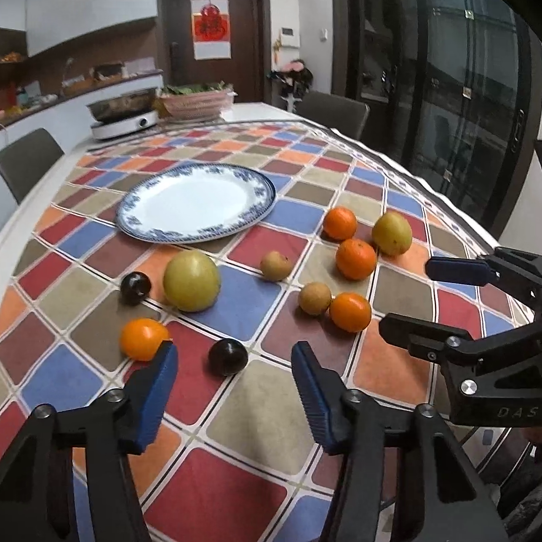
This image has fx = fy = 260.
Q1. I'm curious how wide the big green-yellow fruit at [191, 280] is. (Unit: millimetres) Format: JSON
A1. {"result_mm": 45}

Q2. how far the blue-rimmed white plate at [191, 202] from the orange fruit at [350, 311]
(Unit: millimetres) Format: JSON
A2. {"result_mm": 254}

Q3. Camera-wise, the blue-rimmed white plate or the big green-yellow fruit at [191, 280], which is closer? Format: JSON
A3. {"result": "big green-yellow fruit"}

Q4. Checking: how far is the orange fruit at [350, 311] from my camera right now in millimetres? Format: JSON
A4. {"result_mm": 182}

